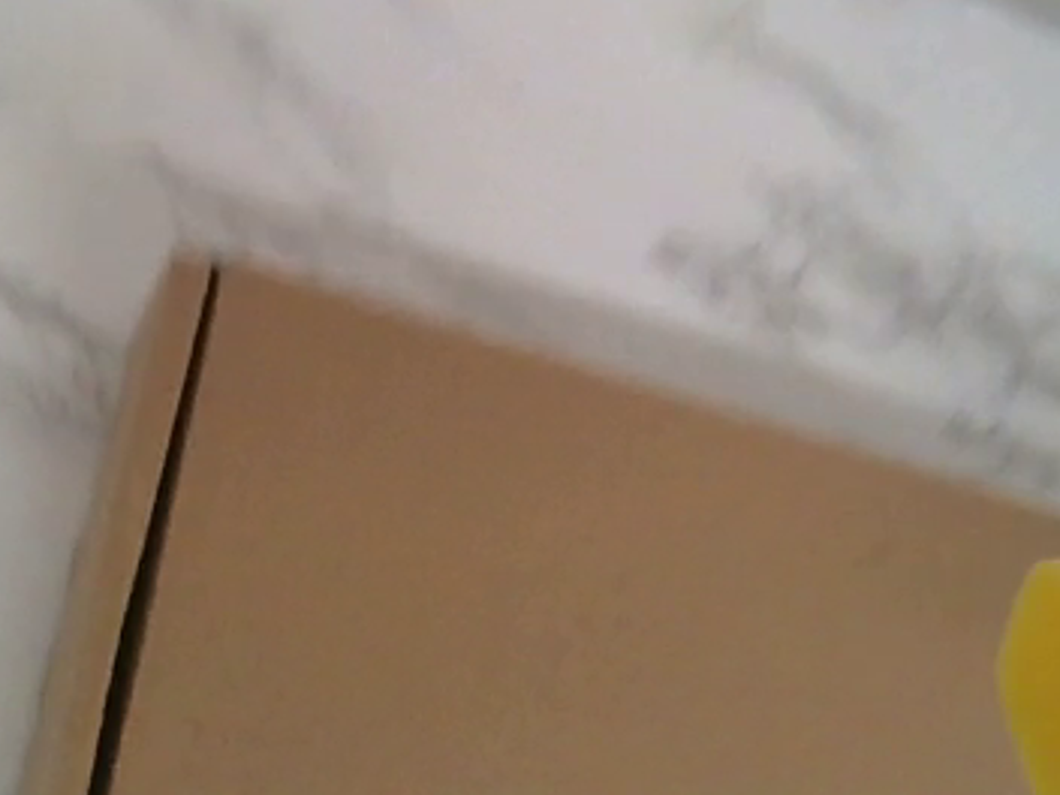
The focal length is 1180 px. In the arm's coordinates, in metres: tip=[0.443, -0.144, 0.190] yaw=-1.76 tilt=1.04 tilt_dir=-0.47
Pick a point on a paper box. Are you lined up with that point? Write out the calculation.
Paper box: pixel (591, 673)
Spot straight below the gripper: (95, 719)
Gap right in the picture ≈ 0.097 m
Gap up in the picture ≈ 0.014 m
Picture right, in the arm's axes = (cos(yaw), sin(yaw)) = (cos(-1.76), sin(-1.76)) = (-0.188, -0.982)
Picture up, in the arm's axes = (-sin(yaw), cos(yaw)) = (0.982, -0.188)
Move = gap right × picture right + gap up × picture up = 0.097 × (-0.188, -0.982) + 0.014 × (0.982, -0.188) = (-0.004, -0.098) m
Target = tip + move = (0.443, -0.144) + (-0.004, -0.098) = (0.439, -0.242) m
Distance to move = √((-0.004)² + (-0.098)²) = 0.098 m
Lined up (within 0.02 m)? 0.098 ≥ 0.02, so no
